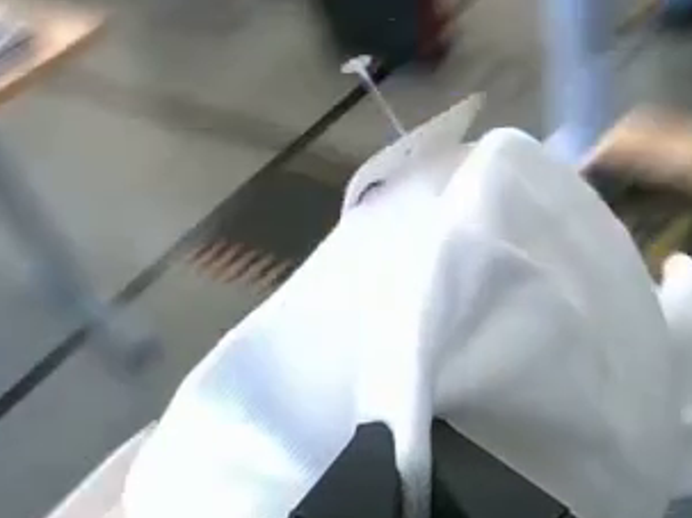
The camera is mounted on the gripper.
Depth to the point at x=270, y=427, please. Roughly 13.1 cm.
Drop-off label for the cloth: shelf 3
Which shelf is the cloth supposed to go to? The cloth should go to shelf 3.
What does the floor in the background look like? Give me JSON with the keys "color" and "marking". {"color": "greyish", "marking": "a dark line running diagonally across it"}
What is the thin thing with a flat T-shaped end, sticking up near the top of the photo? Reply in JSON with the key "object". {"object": "a clear or whitish plastic tag fastener"}
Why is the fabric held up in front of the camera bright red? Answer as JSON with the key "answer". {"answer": "The fabric isn't red; it is white."}
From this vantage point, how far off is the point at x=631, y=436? Roughly 13.7 cm.
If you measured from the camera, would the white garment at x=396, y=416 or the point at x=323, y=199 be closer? The white garment at x=396, y=416.
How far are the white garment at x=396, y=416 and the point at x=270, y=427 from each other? Roughly 3.5 cm.
